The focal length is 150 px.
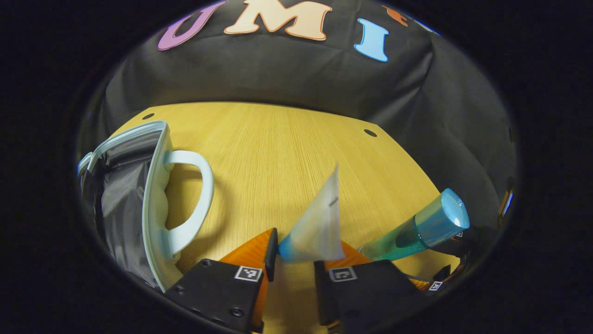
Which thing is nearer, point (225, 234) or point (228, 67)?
point (225, 234)

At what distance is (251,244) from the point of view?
10.3cm

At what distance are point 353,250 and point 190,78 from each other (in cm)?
68.1

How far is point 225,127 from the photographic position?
0.326 m

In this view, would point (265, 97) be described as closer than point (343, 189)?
No

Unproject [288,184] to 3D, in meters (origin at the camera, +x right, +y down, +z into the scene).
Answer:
(-0.011, 0.026, 0.226)

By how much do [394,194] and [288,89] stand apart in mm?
483

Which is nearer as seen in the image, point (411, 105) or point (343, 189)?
point (343, 189)

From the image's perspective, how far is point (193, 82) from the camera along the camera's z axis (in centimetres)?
36.1

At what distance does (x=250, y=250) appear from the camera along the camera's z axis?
92mm

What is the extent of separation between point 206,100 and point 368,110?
0.646 metres

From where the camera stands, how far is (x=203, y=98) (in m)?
0.425

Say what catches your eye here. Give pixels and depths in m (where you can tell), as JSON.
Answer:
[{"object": "pale blue handle", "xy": [208, 185], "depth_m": 0.128}, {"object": "pale skin-care tube", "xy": [319, 217]}, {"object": "blue-capped teal bottle", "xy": [425, 228]}, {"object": "open suitcase", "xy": [121, 186]}]

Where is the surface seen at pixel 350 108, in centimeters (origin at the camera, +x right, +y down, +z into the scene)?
(22.0, -27.7, 52.0)

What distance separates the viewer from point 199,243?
0.406 feet

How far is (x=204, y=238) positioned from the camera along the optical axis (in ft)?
0.427

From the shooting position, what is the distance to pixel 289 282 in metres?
0.110

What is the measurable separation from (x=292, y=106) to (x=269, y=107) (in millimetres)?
92
